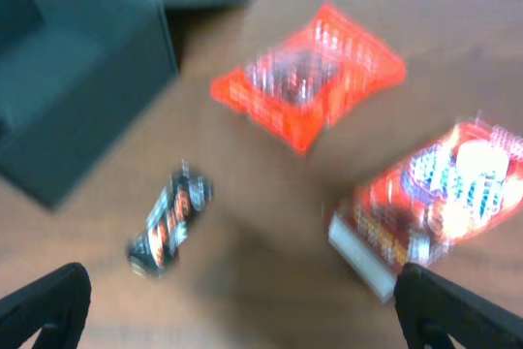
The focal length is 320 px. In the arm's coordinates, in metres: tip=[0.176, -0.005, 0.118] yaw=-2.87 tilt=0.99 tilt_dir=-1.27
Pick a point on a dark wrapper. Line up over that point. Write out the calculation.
Dark wrapper: at (184, 198)
Going straight down, the gripper lands at: (248, 331)
Gap right in the picture ≈ -0.047 m
Gap up in the picture ≈ 0.086 m
Picture right, in the arm's axes = (cos(yaw), sin(yaw)) = (cos(-2.87), sin(-2.87)) = (-0.963, -0.268)
Picture up, in the arm's axes = (-sin(yaw), cos(yaw)) = (0.268, -0.963)
Move = gap right · picture right + gap up · picture up = -0.047 · (-0.963, -0.268) + 0.086 · (0.268, -0.963) = (0.068, -0.070) m
Target = tip + move = (0.176, -0.005) + (0.068, -0.070) = (0.244, -0.075) m
Length of the move = √(0.068² + (-0.070)²) = 0.098 m
Lined up to begin with (within 0.02 m)? 0.098 ≥ 0.02, so no
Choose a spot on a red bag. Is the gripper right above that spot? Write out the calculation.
Red bag: at (305, 82)
Going straight down, the gripper lands at: (248, 331)
Gap right in the picture ≈ 0.051 m
Gap up in the picture ≈ 0.193 m
Picture right, in the arm's axes = (cos(yaw), sin(yaw)) = (cos(-2.87), sin(-2.87)) = (-0.963, -0.268)
Picture up, in the arm's axes = (-sin(yaw), cos(yaw)) = (0.268, -0.963)
Move = gap right · picture right + gap up · picture up = 0.051 · (-0.963, -0.268) + 0.193 · (0.268, -0.963) = (0.003, -0.200) m
Target = tip + move = (0.176, -0.005) + (0.003, -0.200) = (0.179, -0.205) m
Length of the move = √(0.003² + (-0.200)²) = 0.200 m
Lined up (within 0.02 m)? 0.200 ≥ 0.02, so no
